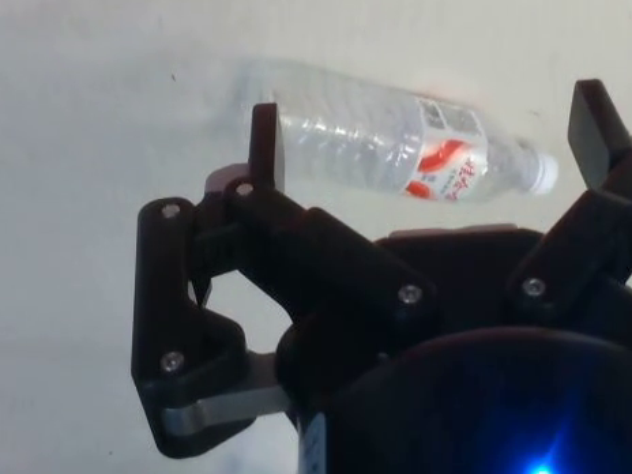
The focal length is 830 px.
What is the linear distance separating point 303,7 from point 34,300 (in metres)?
0.327

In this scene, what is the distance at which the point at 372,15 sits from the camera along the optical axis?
521 millimetres

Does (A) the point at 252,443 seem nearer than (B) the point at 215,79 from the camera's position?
No

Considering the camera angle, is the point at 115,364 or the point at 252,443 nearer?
the point at 115,364

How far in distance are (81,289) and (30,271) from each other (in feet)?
0.136

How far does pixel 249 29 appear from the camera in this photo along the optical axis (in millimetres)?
515

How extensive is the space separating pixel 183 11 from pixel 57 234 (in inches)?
8.24

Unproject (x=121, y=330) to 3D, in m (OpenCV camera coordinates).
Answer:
(-0.164, 0.079, 0.704)

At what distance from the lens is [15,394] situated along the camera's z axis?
74.7 centimetres

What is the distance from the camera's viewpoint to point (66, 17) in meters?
0.493

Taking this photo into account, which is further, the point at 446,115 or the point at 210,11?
the point at 446,115

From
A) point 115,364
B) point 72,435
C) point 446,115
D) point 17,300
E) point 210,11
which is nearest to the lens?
point 210,11

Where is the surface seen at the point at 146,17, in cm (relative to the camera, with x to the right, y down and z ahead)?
(-10.2, -13.3, 50.0)

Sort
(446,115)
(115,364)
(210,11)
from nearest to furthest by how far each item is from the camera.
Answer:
(210,11) < (446,115) < (115,364)

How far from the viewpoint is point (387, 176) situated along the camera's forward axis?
1.776ft

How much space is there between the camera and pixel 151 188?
1.959 ft

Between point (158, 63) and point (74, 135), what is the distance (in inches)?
3.18

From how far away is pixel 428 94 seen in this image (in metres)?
0.570

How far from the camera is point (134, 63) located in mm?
521

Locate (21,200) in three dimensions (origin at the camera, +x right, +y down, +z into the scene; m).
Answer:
(-0.208, -0.026, 0.588)

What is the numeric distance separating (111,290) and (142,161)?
0.453ft

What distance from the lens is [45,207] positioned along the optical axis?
1.954 feet

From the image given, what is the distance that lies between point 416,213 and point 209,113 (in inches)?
7.50
